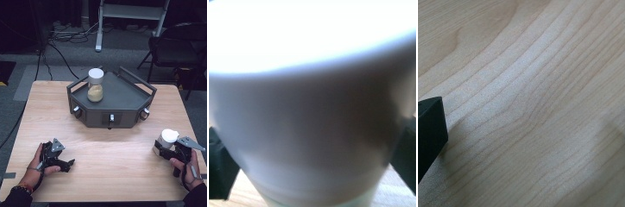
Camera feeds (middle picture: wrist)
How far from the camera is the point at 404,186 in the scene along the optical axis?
0.128 meters

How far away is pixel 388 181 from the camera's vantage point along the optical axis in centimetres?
13.0

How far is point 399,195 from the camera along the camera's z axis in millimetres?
124

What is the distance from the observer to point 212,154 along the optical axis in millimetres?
66
